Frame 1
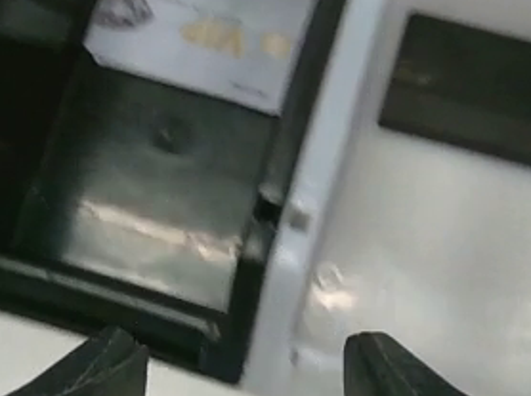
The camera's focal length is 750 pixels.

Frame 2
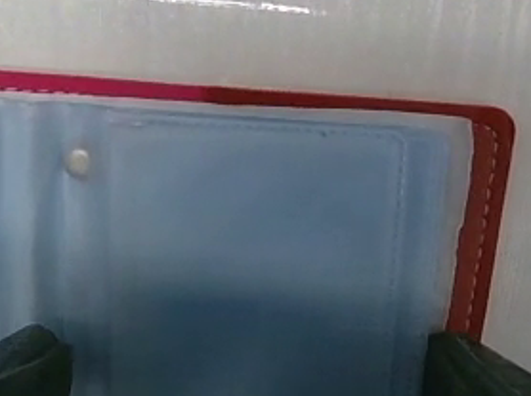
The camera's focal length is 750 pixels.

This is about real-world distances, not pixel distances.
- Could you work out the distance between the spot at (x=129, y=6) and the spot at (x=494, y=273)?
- 3.5 inches
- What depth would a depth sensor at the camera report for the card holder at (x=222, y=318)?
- 5.8 inches
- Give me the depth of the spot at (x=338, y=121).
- 5.5 inches
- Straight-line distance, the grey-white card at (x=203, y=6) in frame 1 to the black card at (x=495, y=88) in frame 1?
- 5.0 inches
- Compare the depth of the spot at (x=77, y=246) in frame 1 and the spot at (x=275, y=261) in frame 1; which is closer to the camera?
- The spot at (x=275, y=261) in frame 1
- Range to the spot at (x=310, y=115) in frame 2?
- 5.6 inches
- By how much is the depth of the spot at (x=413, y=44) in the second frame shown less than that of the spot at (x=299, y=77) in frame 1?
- 3.8 inches
